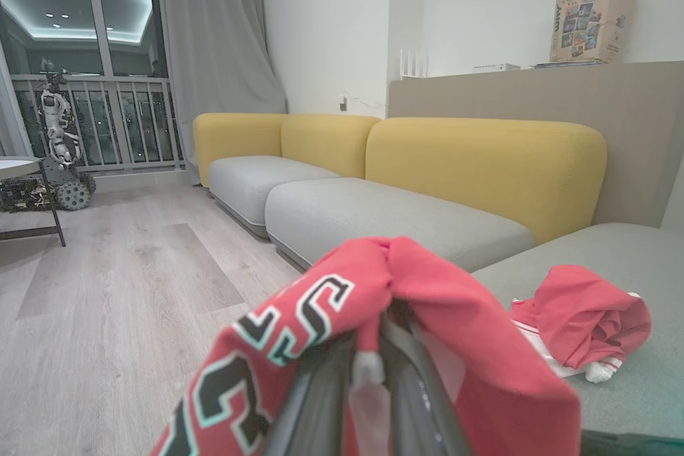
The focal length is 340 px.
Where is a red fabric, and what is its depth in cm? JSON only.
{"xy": [590, 319], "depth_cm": 45.0}
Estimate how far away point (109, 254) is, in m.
1.674
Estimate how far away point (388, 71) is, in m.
2.125
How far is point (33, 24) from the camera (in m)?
2.519
